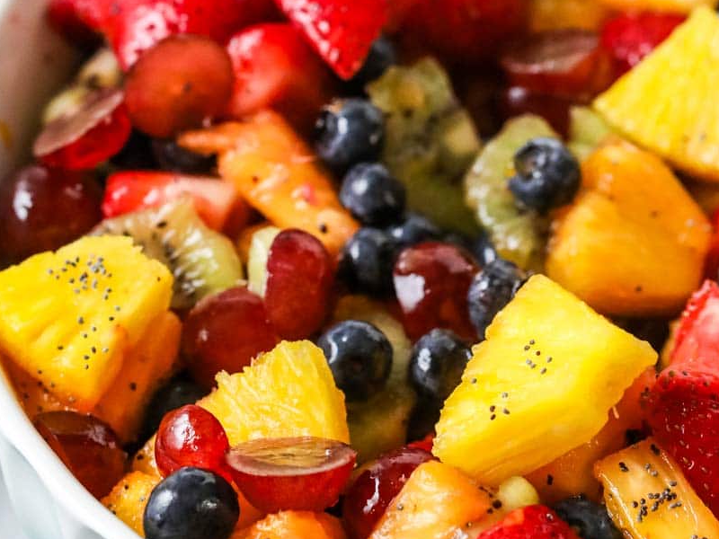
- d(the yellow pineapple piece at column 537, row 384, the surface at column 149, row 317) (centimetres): 7
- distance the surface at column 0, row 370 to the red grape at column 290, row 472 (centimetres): 6
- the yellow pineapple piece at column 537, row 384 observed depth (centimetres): 40
